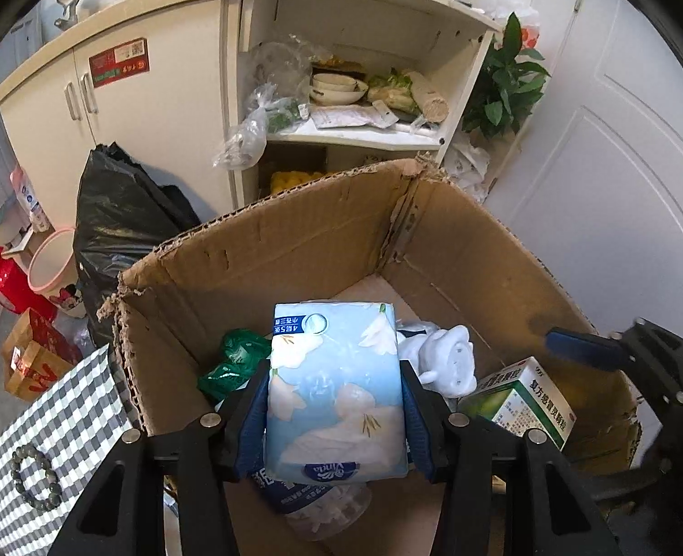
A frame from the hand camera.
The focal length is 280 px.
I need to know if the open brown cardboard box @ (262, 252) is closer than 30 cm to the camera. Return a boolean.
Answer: True
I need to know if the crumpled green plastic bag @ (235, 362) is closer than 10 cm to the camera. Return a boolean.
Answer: False
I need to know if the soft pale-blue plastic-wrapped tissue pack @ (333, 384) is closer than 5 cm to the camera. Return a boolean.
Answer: False
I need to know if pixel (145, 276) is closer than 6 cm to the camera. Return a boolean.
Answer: False
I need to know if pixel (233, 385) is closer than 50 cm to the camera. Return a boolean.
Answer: True
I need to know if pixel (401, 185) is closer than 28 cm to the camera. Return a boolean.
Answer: True
